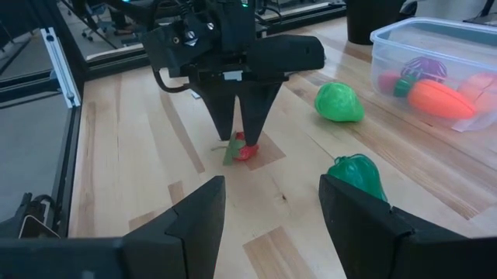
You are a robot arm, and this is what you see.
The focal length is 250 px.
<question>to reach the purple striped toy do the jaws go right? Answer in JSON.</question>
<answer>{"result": true}</answer>
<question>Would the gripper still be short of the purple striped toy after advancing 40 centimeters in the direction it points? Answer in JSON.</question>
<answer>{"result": false}</answer>
